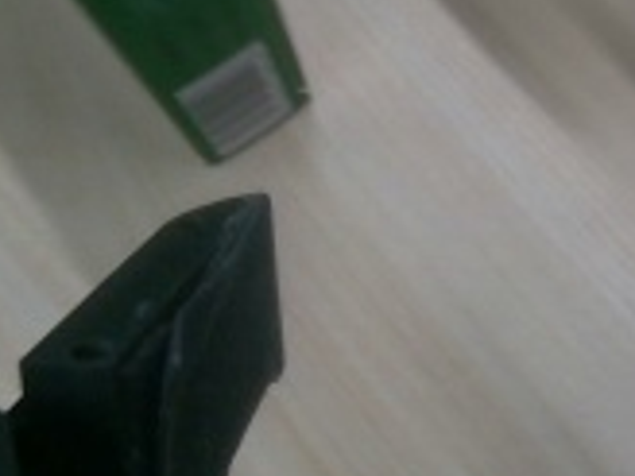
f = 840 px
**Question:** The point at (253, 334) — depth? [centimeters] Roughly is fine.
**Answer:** I'd estimate 10 cm.

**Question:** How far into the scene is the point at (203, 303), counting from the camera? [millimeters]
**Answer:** That's 82 mm.

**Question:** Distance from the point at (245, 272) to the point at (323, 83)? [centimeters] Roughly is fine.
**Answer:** Roughly 11 cm in a straight line.

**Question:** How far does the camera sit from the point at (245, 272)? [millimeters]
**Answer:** The point at (245, 272) sits about 93 mm away.

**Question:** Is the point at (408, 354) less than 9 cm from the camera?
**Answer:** No.

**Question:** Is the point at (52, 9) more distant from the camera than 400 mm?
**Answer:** No.

